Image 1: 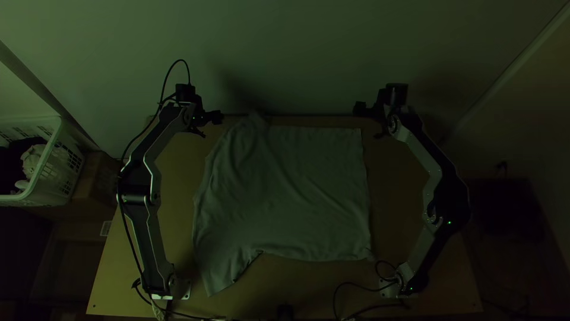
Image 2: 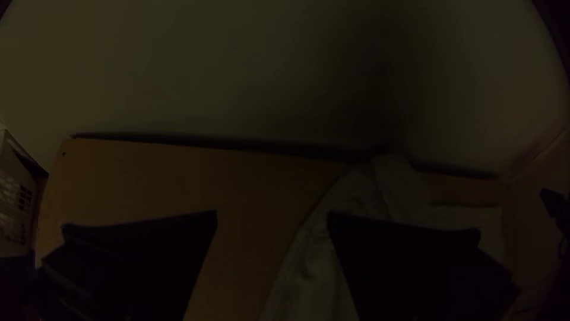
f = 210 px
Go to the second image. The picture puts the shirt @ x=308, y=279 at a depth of 18 cm.
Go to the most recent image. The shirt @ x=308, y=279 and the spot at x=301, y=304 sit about 3 cm from each other.
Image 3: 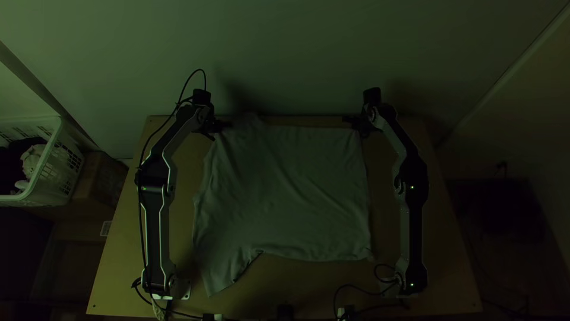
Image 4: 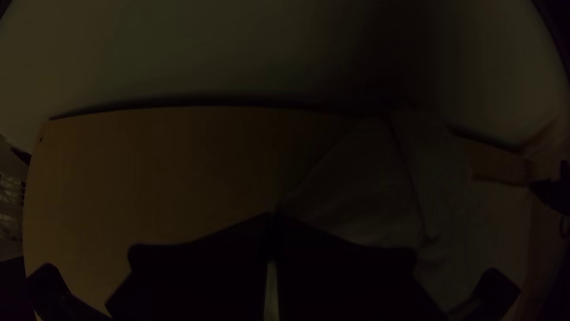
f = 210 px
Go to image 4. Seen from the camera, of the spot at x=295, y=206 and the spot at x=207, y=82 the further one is the spot at x=207, y=82.
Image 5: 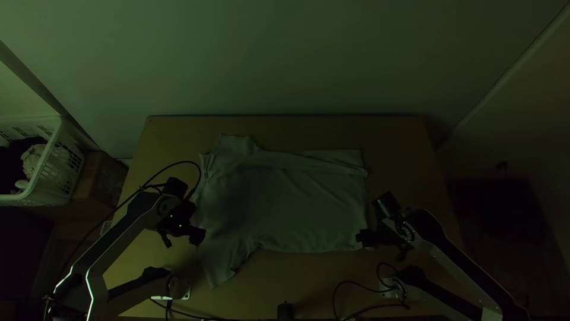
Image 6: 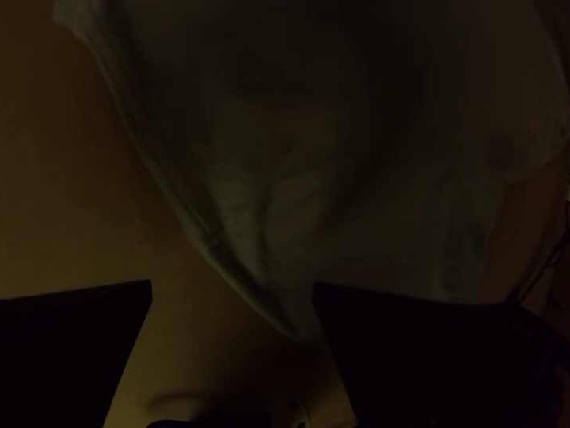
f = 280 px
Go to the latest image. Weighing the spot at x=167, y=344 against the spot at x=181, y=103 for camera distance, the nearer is the spot at x=181, y=103.
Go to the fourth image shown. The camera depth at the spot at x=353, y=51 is 13 cm.
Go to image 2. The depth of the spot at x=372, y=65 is 16 cm.
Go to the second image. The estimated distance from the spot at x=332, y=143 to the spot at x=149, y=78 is 23 cm.
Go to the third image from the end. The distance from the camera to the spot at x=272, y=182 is 15 cm.
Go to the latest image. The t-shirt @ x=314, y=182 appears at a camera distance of 14 cm.
